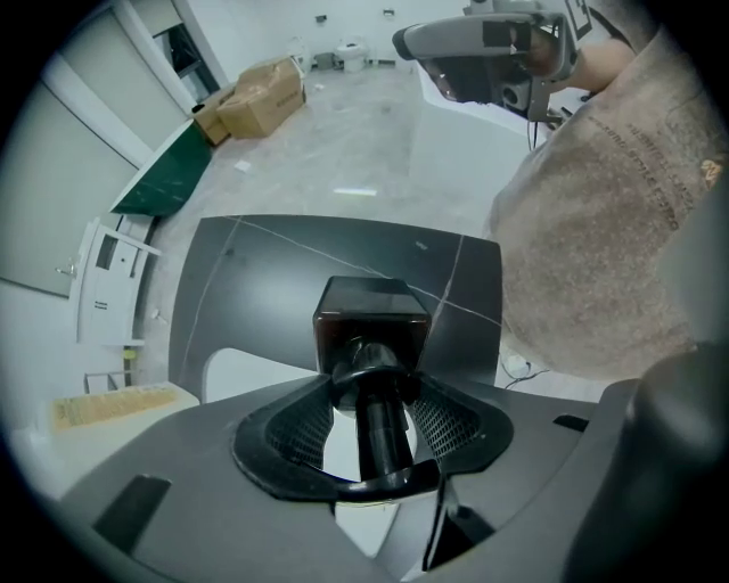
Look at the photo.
The surface at (341,148) has a depth from the camera of 119.7 centimeters.
The surface at (374,206) is at a depth of 106.6 centimeters.
The surface at (395,162) lies at roughly 115.4 centimeters from the camera.
In terms of distance to the camera, between the surface at (252,255) and the surface at (243,210) the larger belongs to the surface at (243,210).
The distance of the surface at (243,210) from the surface at (279,213) is about 36.7 centimeters.
Measured from the camera, the surface at (279,213) is 107.8 centimeters away.
